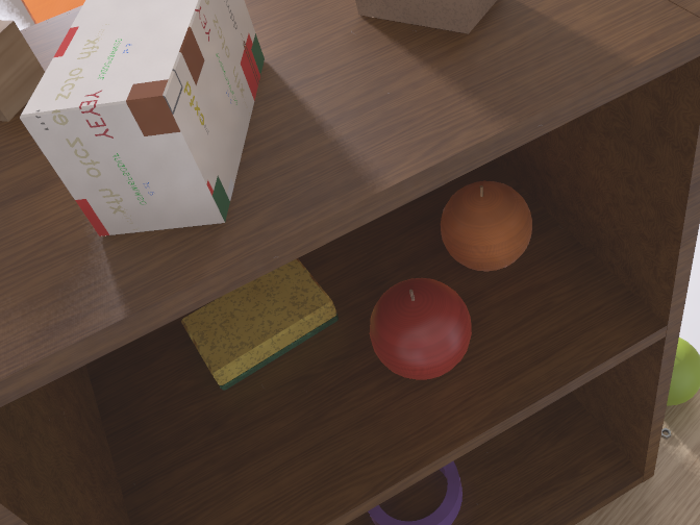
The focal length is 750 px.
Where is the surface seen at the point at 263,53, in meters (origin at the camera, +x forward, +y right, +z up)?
(0.445, -0.051, 0.122)

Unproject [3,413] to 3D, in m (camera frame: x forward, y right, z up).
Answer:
(0.425, -0.189, -0.083)

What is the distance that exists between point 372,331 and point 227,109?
0.234 meters

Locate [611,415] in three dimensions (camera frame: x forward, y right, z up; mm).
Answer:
(745, 263, -153)

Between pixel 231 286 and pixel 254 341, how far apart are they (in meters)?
0.269

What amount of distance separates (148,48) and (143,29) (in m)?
0.018

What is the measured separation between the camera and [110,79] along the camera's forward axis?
317 mm

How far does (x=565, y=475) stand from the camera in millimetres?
763

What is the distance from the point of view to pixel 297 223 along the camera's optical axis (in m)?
0.343

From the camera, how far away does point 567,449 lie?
781 millimetres

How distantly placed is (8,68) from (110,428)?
293 millimetres

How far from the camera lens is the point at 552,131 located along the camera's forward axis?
584mm

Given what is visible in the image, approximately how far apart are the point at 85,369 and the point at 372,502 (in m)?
0.281

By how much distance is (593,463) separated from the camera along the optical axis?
0.765m

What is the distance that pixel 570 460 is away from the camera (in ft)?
2.533

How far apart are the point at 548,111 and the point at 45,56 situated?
12.89 inches

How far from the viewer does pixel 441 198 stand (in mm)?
701

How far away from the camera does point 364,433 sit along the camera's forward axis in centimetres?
55.6
